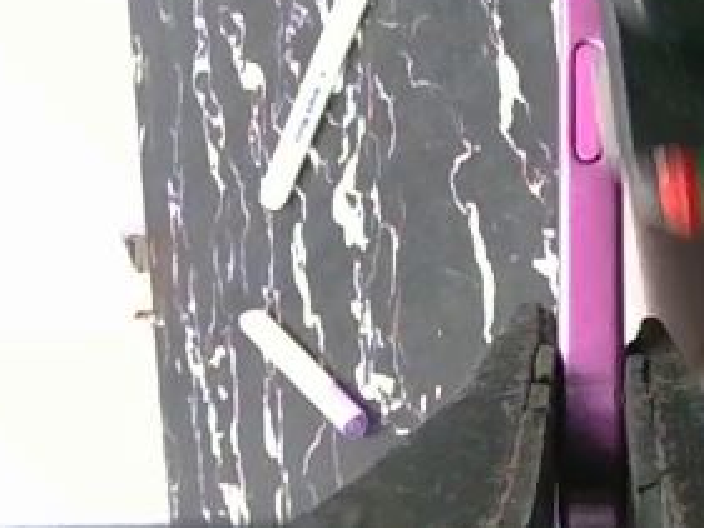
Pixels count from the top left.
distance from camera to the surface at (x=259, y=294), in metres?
It's roughly 0.576 m from the lens.
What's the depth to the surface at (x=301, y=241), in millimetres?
Maybe 534 mm.
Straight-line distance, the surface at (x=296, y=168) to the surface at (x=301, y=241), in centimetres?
They're about 3.5 cm apart.
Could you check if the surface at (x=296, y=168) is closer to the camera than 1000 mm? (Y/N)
Y
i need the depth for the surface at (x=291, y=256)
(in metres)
Approximately 0.545 m.
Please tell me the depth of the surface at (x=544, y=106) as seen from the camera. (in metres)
About 0.369 m.
